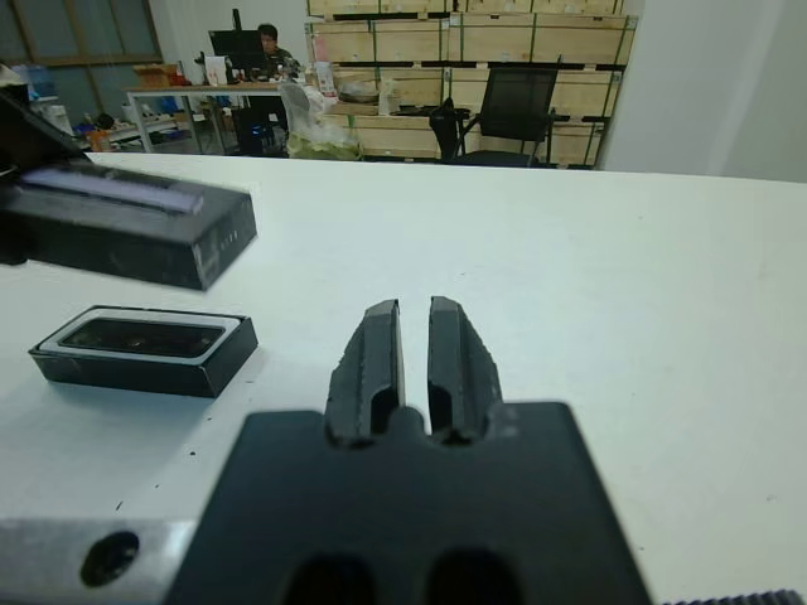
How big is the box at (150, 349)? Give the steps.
Physical size ≈ 11.0 cm
Opposite edges: (43, 341), (246, 358)
Apparent size = √((246 - 43)² + (358 - 341)²) = 204 px
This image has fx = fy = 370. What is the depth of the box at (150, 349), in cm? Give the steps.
Depth = focal length · physical size / apparent size = 370 · 11.0 / 204 = 20.0 cm
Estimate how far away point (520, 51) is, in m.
2.323
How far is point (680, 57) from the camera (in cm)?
191.6
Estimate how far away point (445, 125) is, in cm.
223.9
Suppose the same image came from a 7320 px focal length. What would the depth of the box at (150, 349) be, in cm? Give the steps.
Depth = focal length · physical size / apparent size = 7320 · 11.0 / 204 = 394.7 cm
